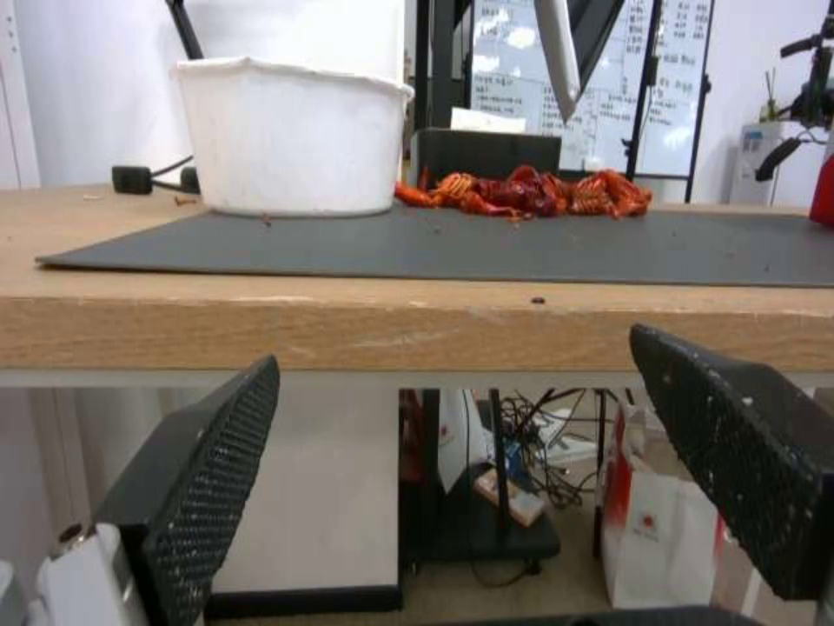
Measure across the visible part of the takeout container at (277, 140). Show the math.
Actual span ≈ 18.4 cm
Edge pixels: (189, 127), (398, 160)
Apparent span = √((398 - 189)² + (160 - 127)²) = 212 px
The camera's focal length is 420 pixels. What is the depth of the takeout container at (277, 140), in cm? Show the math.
Depth = focal length × actual span / apparent span = 420 × 18.4 / 212 = 36.5 cm
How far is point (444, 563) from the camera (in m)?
1.136
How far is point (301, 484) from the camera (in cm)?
93.7
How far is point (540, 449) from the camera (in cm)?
142.3
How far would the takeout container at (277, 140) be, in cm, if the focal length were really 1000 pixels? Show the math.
Depth = focal length × actual span / apparent span = 1000 × 18.4 / 212 = 86.8 cm
